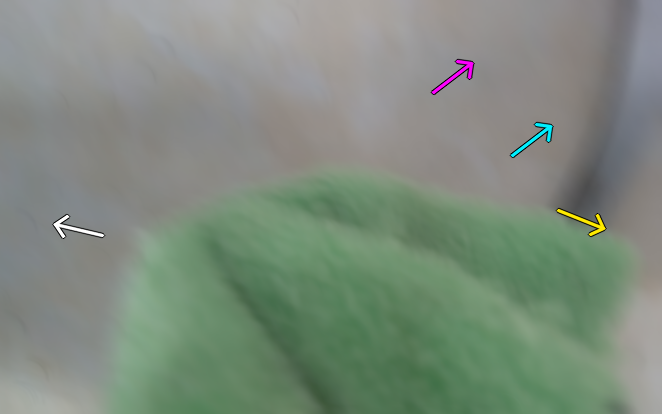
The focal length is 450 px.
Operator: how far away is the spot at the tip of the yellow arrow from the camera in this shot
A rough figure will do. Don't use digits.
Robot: Fourteen centimetres.
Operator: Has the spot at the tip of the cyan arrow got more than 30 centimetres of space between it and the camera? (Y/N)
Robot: N.
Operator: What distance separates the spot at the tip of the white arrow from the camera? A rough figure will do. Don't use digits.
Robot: Twenty-seven centimetres.
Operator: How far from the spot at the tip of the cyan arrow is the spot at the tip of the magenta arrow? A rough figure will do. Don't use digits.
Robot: Four centimetres.
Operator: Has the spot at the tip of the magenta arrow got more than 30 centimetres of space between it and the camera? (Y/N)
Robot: N.
